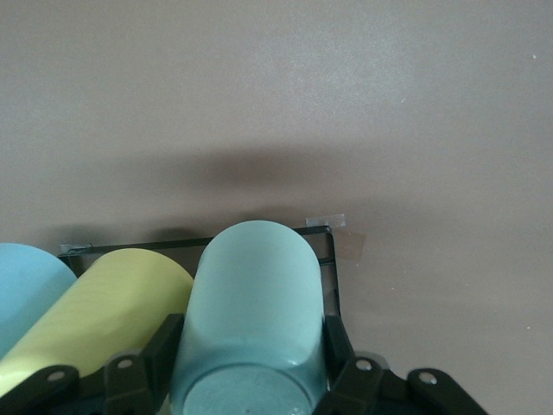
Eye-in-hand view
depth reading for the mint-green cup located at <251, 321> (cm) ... 11.7
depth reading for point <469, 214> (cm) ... 25.5
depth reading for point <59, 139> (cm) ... 25.5
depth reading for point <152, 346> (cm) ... 12.6
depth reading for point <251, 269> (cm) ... 14.1
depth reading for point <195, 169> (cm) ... 25.6
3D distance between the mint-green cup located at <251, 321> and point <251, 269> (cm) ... 2.8
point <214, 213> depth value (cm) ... 26.5
